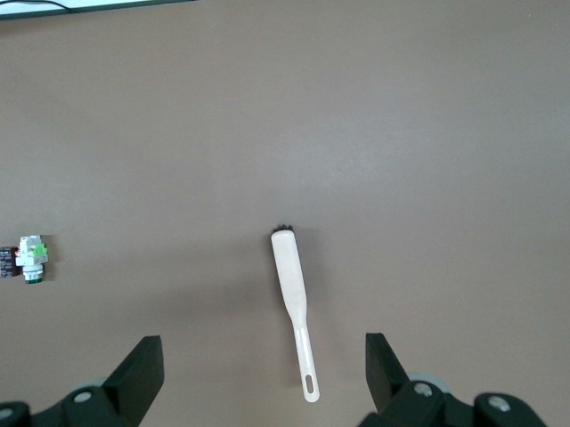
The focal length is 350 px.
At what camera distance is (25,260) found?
1.914 ft

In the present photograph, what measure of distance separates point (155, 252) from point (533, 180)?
0.674 m

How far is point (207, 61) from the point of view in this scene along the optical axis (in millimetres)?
585

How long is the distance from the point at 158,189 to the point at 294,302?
0.306 m

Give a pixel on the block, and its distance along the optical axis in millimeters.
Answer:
(5, 263), 596 millimeters

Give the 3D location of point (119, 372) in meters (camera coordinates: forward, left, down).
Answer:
(0.130, 0.064, 0.060)

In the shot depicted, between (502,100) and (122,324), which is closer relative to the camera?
(502,100)

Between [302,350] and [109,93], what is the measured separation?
546 millimetres

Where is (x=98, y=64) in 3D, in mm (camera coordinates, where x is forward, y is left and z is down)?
(588, 325, -259)

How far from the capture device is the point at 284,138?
0.593m

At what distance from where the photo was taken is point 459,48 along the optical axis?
0.577 metres

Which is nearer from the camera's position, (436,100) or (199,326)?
(436,100)

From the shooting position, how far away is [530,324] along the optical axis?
24.08 inches

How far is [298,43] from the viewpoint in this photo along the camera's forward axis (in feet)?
1.904

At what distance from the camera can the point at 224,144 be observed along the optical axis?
596mm

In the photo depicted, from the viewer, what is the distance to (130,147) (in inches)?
23.56

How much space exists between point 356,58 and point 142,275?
0.533 metres
